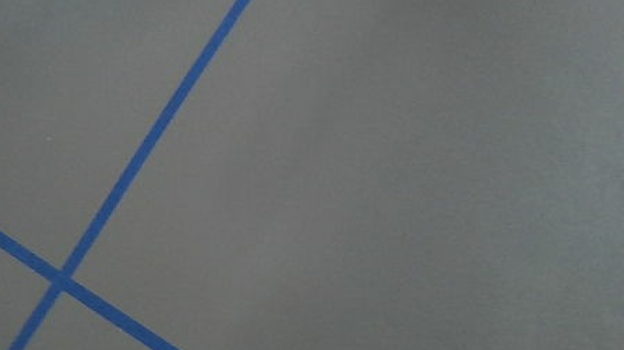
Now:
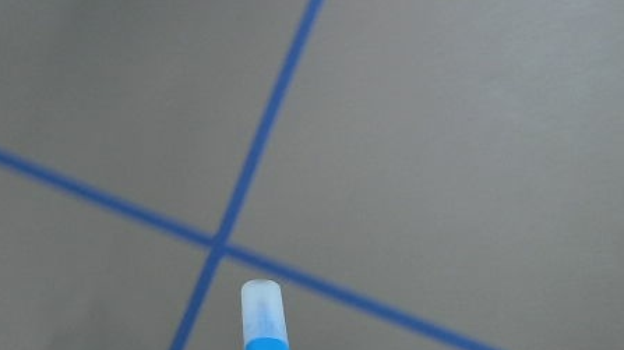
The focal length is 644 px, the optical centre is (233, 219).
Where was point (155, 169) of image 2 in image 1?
[21, 197]
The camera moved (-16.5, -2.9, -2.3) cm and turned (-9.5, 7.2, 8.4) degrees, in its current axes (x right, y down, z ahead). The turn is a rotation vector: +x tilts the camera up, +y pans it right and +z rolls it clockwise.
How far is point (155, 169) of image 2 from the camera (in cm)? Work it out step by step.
In image 1: (21, 197)
Lens distortion: small
Without the rotation = (21, 197) rotated by (9.5, -7.2, -8.4) degrees = (-86, 125)
Shift in x = -86 − 155 = -241 px
Pixels from centre = -86 − 233 = -319 px
Depth = (focal length × move right − pixels from centre × move ahead) ÷ shift = (644 × (-16.5) − (-319) × (-2.3)) ÷ (-241) = (-10626 − 733.7) ÷ (-241) = -11359.7 ÷ (-241) = 47.1 cm
